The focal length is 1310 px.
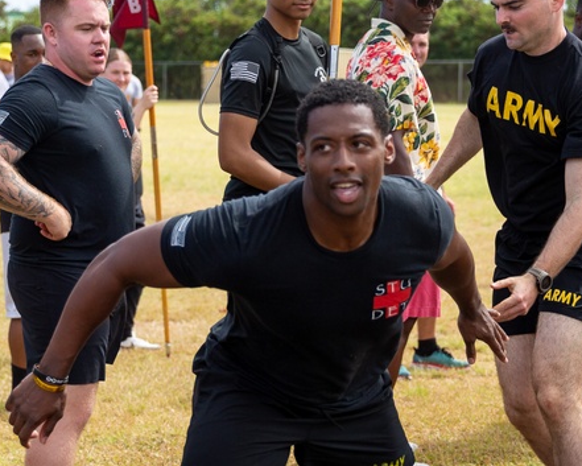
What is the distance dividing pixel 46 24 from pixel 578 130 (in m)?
2.08

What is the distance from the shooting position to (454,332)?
33.4ft

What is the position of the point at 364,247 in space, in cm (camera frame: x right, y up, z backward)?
(21, -4, -374)

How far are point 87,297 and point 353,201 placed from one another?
2.66 feet

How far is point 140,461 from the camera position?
6732mm

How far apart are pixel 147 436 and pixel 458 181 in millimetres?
16411

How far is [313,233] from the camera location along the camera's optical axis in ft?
12.2

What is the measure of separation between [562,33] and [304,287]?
193cm

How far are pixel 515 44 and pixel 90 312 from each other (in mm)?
2145

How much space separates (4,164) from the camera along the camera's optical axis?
4883 mm

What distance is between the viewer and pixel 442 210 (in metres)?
3.99

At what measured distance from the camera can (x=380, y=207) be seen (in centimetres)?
380

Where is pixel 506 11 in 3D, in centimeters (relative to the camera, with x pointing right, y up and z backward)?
(81, 83, -493)

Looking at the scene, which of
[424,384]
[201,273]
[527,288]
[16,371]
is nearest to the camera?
[201,273]

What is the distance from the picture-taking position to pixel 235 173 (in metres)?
5.62

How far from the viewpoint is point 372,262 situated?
3750 mm

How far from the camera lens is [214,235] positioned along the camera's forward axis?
3.68 metres

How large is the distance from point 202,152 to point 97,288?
2663 cm

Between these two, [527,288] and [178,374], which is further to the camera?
[178,374]

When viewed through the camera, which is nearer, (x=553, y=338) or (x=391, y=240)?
(x=391, y=240)

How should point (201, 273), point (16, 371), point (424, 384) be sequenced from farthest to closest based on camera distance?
point (424, 384)
point (16, 371)
point (201, 273)

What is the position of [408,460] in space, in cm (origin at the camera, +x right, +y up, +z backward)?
(37, -71, -409)

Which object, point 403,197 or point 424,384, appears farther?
point 424,384
